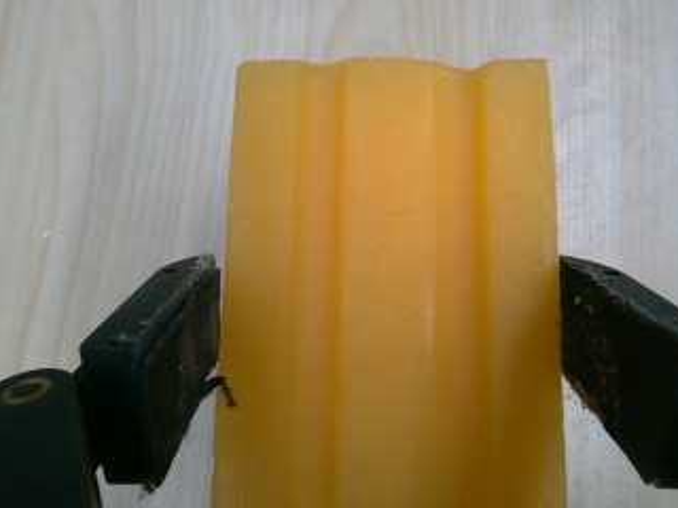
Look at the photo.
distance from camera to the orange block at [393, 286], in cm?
9.6 cm
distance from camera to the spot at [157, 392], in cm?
6.9 cm
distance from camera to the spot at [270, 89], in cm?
10.5 cm
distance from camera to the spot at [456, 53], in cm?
19.4 cm
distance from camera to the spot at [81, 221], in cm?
19.1 cm
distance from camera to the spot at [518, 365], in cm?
9.0 cm
